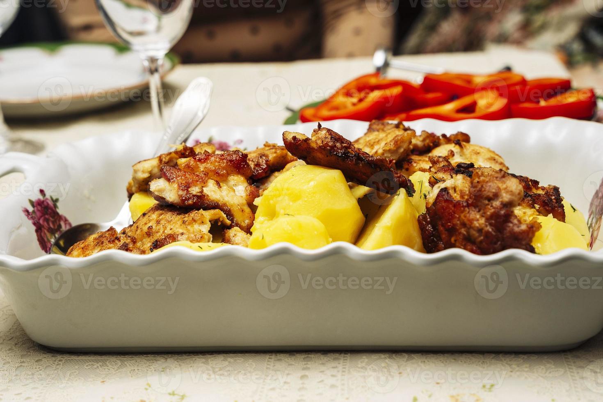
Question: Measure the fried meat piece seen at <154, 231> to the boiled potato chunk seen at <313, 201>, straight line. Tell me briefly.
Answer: About 8.7 centimetres.

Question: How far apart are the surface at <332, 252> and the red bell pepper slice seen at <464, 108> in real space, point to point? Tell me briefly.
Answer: 31.5 centimetres

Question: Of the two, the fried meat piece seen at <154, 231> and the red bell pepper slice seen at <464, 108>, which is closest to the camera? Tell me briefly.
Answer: The fried meat piece is nearer.

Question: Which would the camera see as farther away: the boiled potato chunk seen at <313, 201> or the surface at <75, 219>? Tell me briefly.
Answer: The surface at <75, 219>, it's more distant.

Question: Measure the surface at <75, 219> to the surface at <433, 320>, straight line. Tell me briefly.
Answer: approx 23.6 centimetres

